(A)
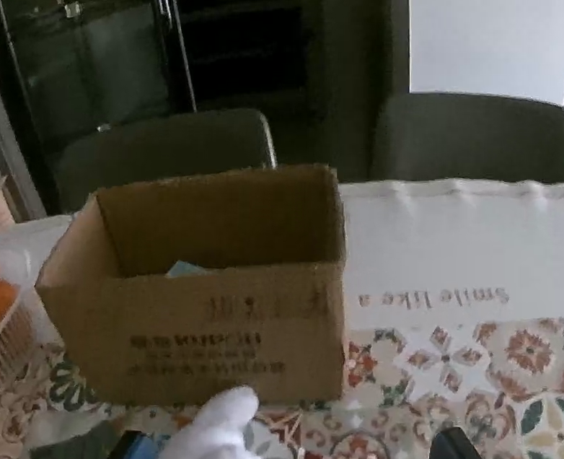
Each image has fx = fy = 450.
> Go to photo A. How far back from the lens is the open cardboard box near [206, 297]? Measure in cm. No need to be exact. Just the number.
29
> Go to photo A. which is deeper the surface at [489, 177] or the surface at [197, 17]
surface at [197, 17]
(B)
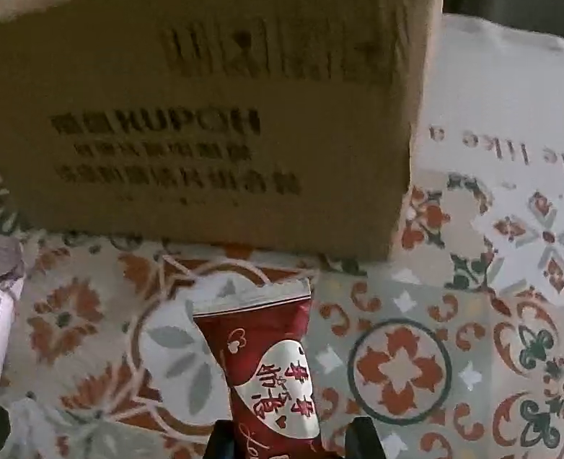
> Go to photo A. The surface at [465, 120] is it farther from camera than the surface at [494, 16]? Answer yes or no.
no
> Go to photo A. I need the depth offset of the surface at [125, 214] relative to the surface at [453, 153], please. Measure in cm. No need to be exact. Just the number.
-26
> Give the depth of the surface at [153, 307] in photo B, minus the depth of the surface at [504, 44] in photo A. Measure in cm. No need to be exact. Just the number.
-103
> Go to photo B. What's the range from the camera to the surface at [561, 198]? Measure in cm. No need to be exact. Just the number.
26
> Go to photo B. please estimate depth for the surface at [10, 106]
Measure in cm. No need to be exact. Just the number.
18
